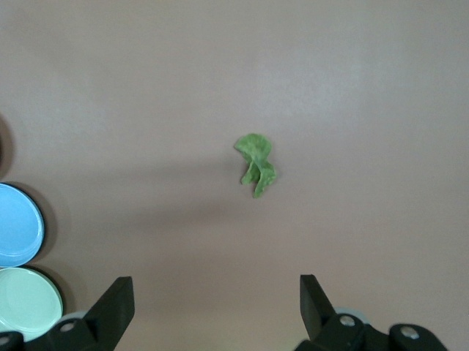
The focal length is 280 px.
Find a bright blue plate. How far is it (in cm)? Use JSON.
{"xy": [22, 223], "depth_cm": 64.1}
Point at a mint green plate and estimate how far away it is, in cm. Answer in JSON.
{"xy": [31, 307], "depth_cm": 67.4}
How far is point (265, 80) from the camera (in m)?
0.555
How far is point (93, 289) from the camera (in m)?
0.666
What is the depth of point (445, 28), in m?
0.514
